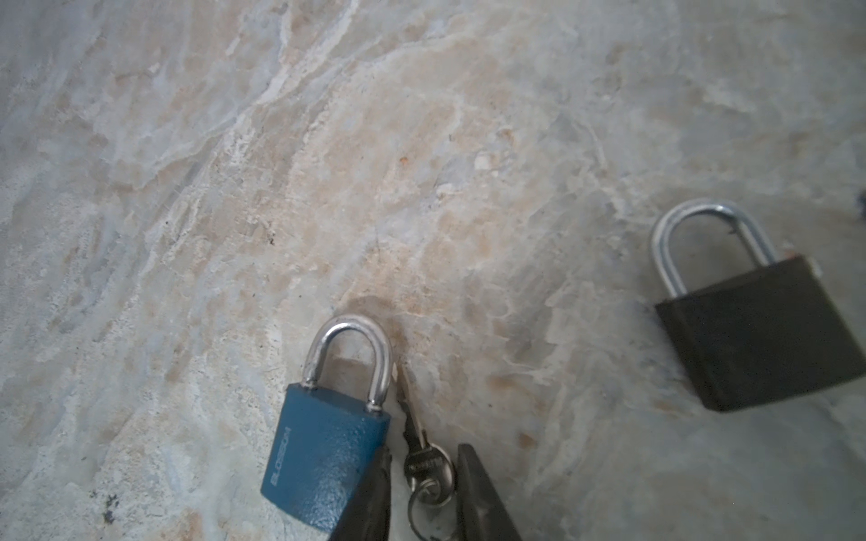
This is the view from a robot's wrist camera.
Operator: Viewing this image upside down (turned, not mirrored), which side of the dark padlock @ (759, 332) is the key @ (429, 463) on, left or right?
Robot: right
Operator: If I drag the blue padlock @ (324, 459) straight away from the dark padlock @ (759, 332), which way does it move in the image, right or left?
Robot: left
